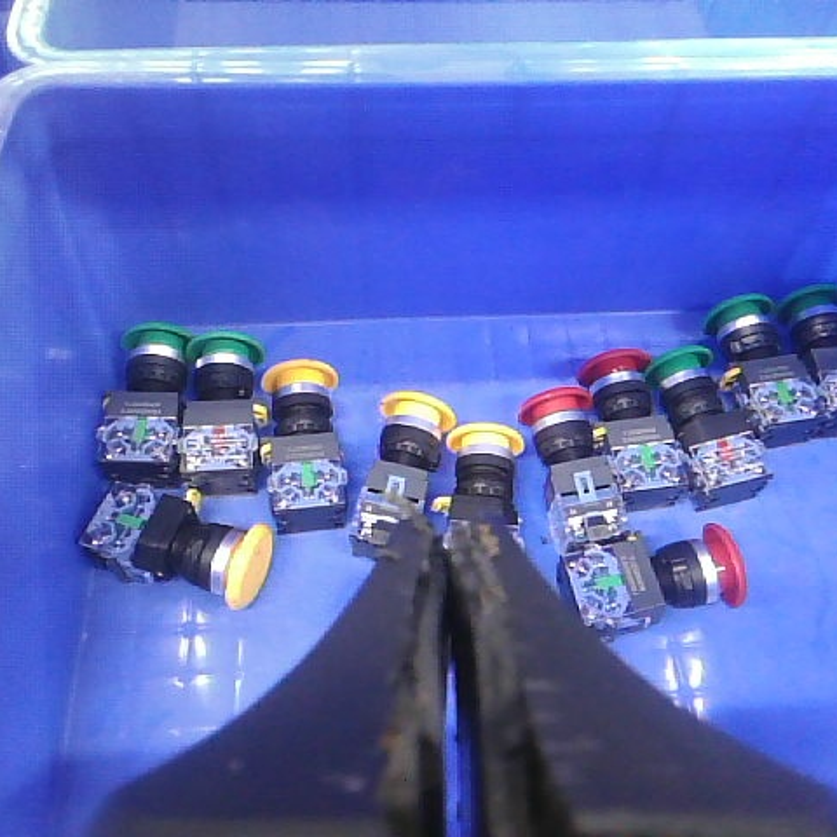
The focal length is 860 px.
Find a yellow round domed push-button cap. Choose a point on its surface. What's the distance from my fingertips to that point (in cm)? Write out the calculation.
Where the fingertips would meet: pixel (441, 627), depth ≈ 11.6 cm
Yellow round domed push-button cap: pixel (251, 562), depth ≈ 37.1 cm
Ahead = object depth - fingertip depth = 37.1 - 11.6 = 25.5 cm
Right of the fingertips ≈ -8.2 cm
Down from the fingertips ≈ 4.4 cm
Distance = sqrt(ahead^2 + right^2 + down^2) = sqrt(25.5^2 + (-8.2)^2 + 4.4^2) = 27.1 cm
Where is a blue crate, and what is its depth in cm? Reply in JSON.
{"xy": [103, 30], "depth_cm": 43.3}
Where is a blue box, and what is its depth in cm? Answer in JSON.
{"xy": [452, 243], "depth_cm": 43.2}
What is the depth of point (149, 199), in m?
0.390
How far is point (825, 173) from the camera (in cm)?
41.7
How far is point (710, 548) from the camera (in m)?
0.385
